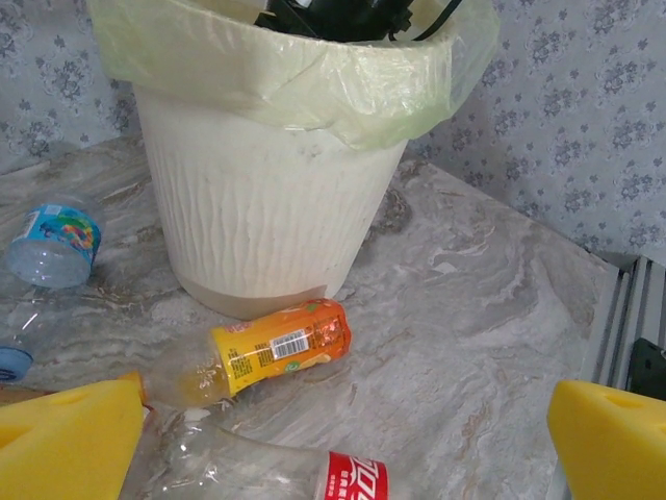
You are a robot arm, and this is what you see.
The real-world distance between point (285, 453) and point (377, 332) is approximately sixteen centimetres.
The 3D distance between point (333, 214) and point (575, 153) comes to fifty-four centimetres.
A string stretched from point (450, 401) to point (265, 485) would measure twenty centimetres.
Measured from the camera, point (377, 332) is forty-six centimetres away.
Point (265, 485) is at a depth of thirty-three centimetres.
